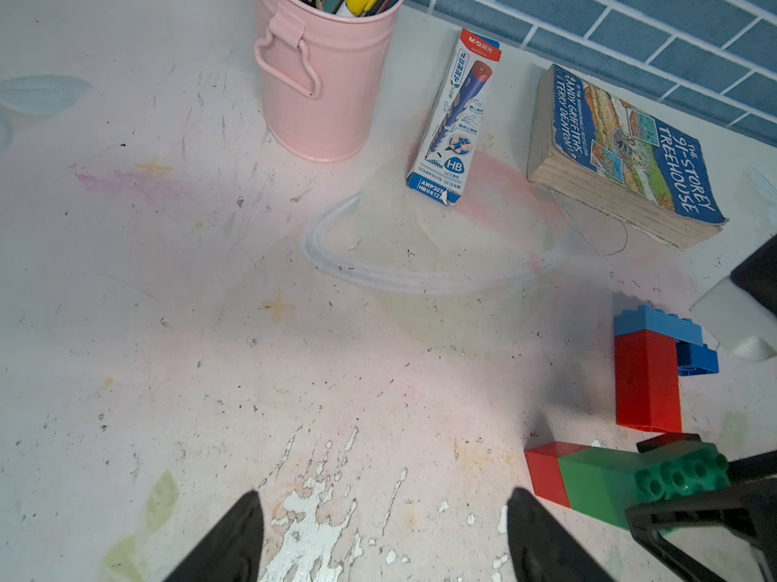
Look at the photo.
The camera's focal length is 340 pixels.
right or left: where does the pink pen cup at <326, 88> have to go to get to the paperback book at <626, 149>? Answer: right
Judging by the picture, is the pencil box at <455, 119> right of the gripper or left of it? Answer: right
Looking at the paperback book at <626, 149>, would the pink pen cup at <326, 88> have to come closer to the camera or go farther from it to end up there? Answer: farther
